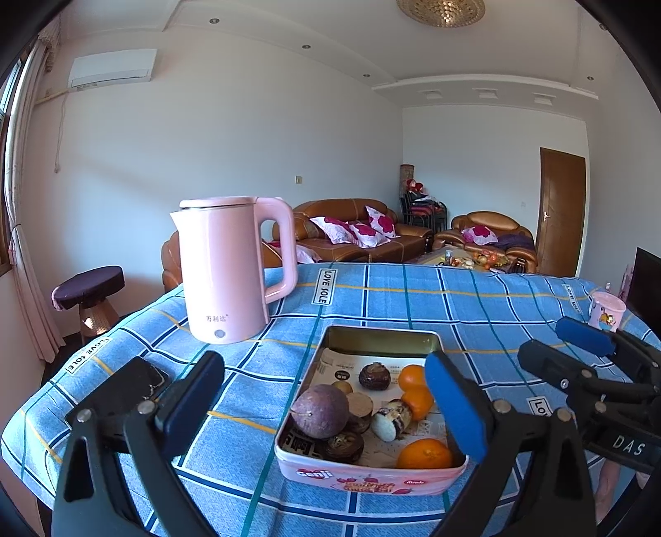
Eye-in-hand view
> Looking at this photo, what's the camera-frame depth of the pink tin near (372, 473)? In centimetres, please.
13.6 cm
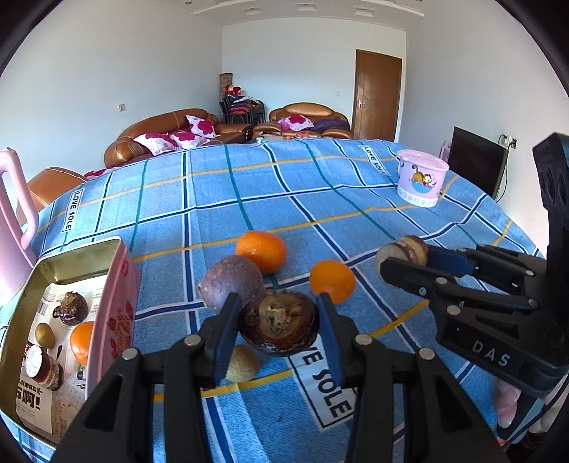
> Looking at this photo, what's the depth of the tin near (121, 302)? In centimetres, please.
13.9 cm
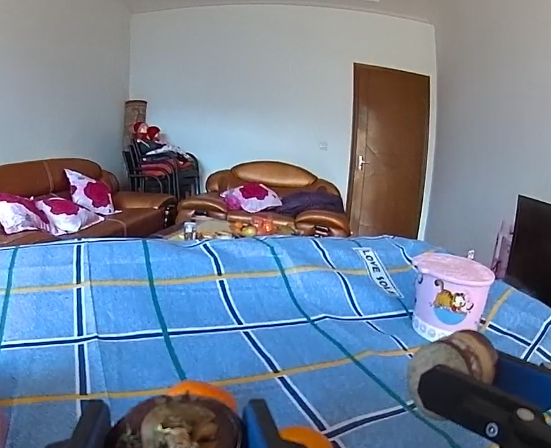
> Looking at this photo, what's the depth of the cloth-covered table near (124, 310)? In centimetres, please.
34.1 cm
